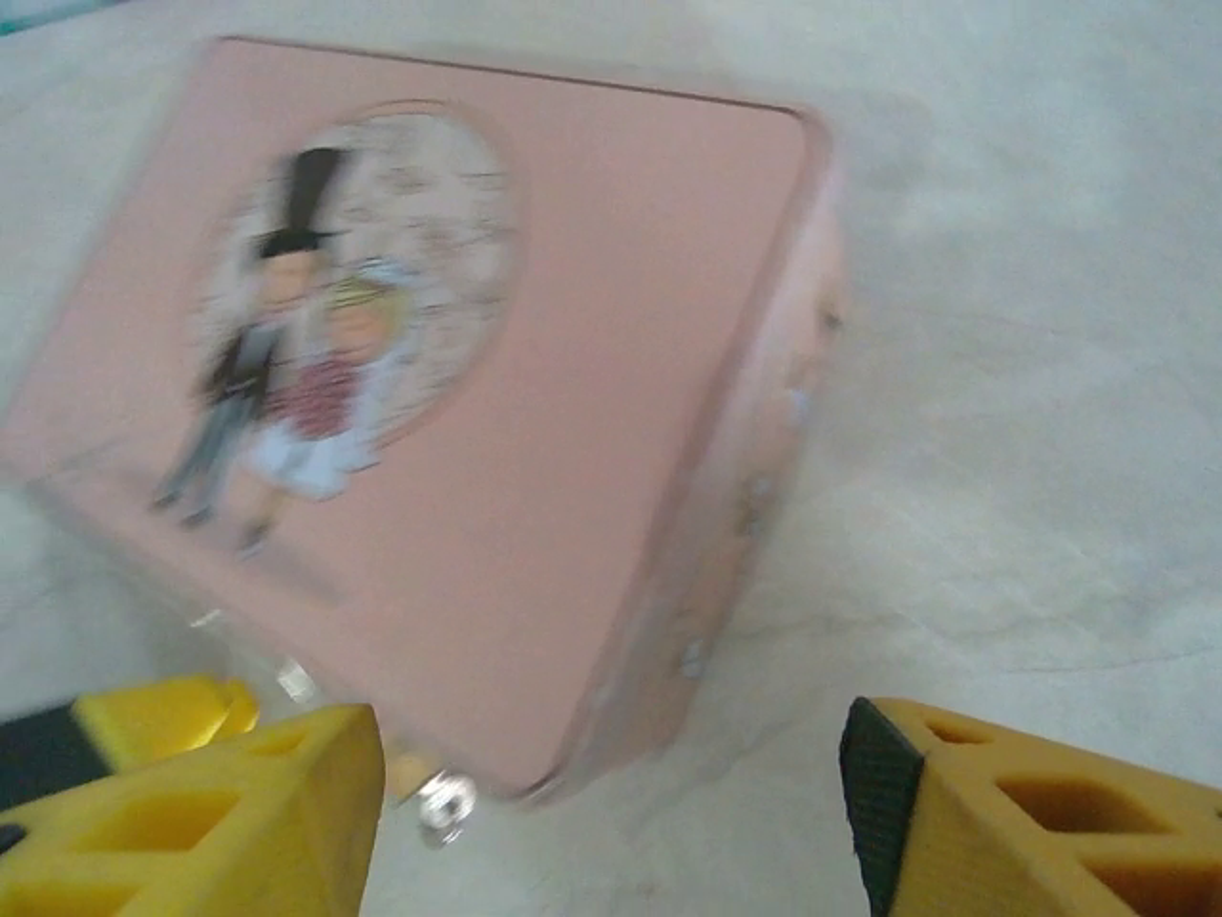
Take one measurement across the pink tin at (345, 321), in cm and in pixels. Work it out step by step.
Real size ~ 25.3 cm
Edge pixels: (112, 222), (771, 503)
Size in pixels = sqrt((771 - 112)**2 + (503 - 222)**2) = 716 px
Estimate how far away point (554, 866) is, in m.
0.240
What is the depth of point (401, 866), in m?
0.258
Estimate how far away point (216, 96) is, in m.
0.268
